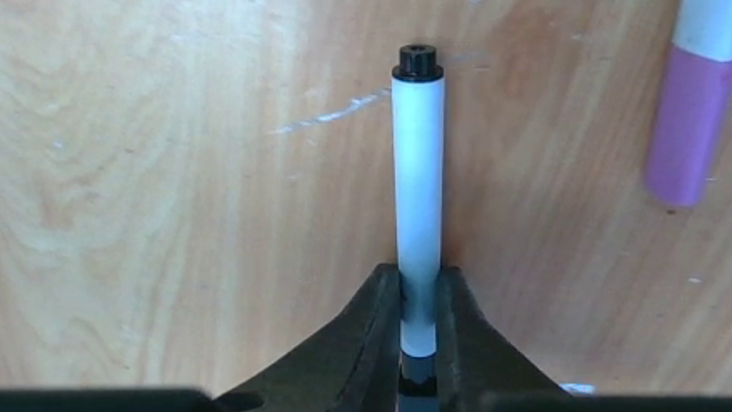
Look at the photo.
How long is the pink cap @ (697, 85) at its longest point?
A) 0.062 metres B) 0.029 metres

B

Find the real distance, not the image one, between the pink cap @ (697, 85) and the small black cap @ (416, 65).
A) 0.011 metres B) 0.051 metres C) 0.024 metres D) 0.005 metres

B

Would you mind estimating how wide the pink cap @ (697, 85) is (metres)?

0.012 metres.

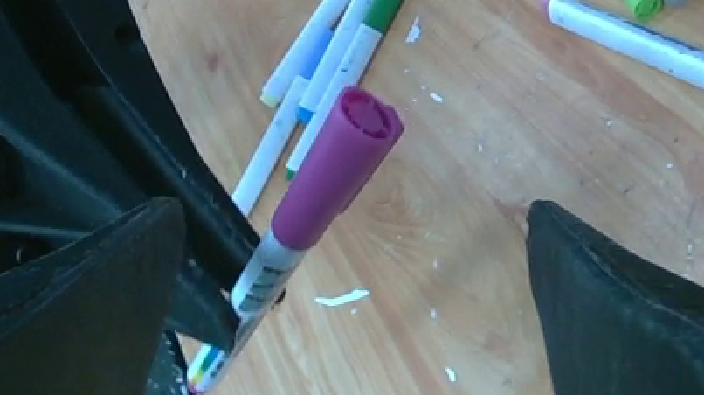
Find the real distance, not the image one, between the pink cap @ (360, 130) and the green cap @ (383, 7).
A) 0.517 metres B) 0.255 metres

B

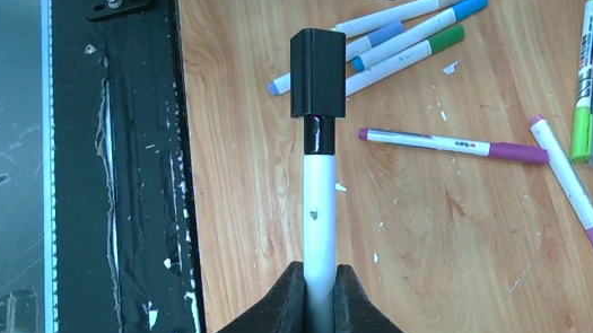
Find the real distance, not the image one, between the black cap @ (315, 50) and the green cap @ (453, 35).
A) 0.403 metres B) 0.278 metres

B

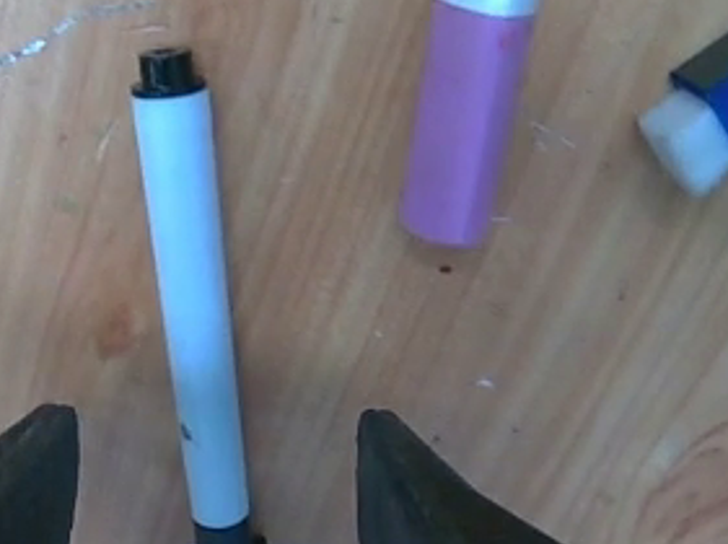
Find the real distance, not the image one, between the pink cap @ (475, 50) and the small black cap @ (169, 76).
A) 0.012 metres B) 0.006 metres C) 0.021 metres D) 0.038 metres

D

